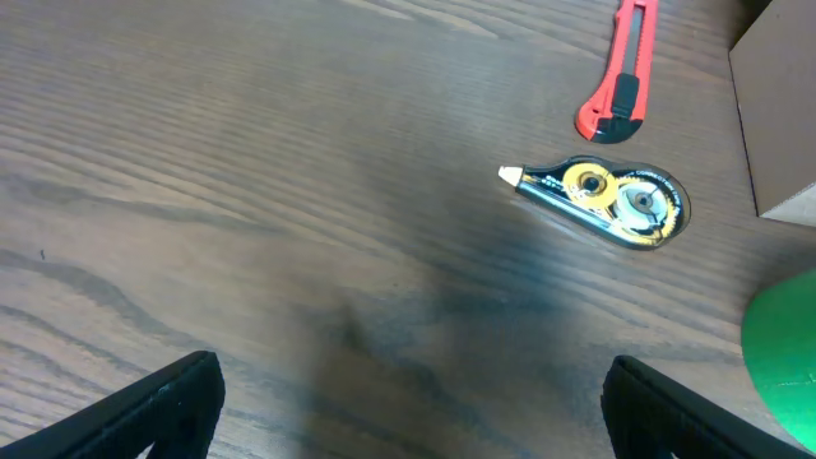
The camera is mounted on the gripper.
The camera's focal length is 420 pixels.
Q1. sideways move needed to align with the dispenser near (606, 198)?
A1. 11.5 cm right

Q2. gap between jaw tips and the box cutter near (622, 77)?
A2. 28.5 cm

Q3. Along the direction of approach, how far does the dispenser near (606, 198) lie ahead of the tips?
A3. 15.7 cm

